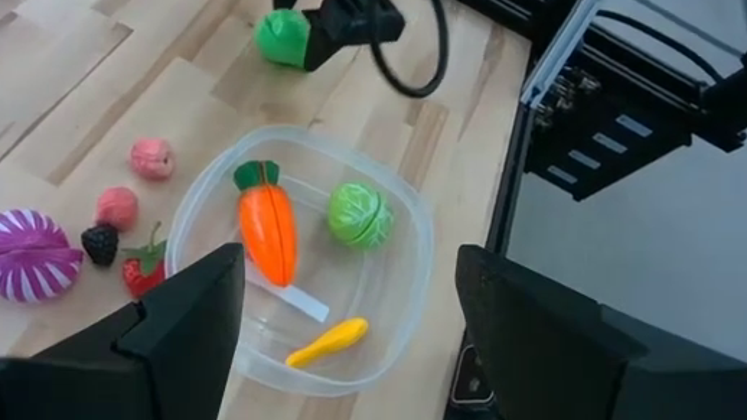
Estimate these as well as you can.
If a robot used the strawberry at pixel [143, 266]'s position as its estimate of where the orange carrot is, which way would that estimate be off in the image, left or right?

left

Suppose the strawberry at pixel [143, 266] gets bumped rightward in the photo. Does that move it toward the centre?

yes

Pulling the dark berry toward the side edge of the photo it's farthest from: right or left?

right

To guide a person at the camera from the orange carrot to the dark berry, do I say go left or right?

left

